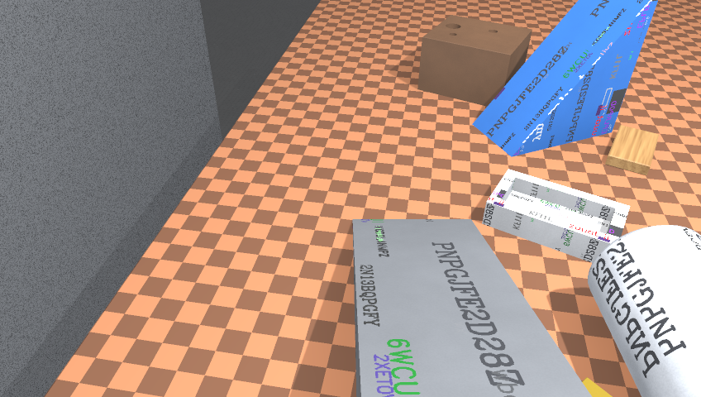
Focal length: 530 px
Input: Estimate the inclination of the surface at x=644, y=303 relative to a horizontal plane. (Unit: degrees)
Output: 56
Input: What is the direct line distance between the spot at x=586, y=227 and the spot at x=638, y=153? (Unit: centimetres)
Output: 14.0
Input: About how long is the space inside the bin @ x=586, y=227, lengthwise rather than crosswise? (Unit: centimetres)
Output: 7.2
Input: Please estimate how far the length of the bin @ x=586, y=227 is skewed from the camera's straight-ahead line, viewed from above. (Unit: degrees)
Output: 59
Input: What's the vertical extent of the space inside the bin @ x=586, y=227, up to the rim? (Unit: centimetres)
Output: 1.2
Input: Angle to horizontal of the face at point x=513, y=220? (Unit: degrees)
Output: 90
